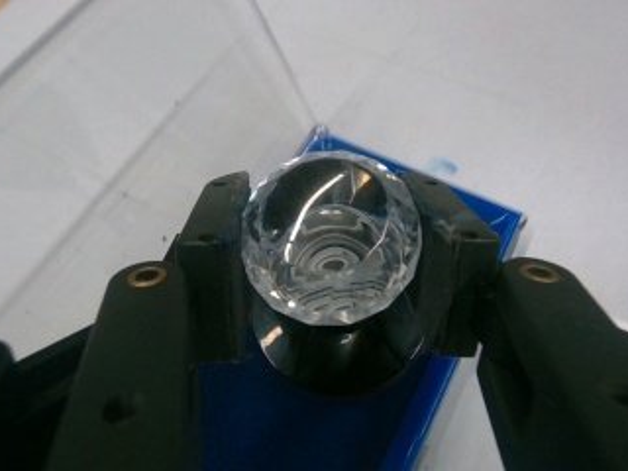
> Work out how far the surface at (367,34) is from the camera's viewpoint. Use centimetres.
21.5cm.
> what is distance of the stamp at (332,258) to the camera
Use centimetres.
9.6cm.
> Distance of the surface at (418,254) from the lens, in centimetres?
9.4cm.
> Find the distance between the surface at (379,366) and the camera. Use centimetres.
10.6cm.
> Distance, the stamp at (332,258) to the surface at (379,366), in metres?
0.031m.
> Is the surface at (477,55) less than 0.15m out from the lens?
No.
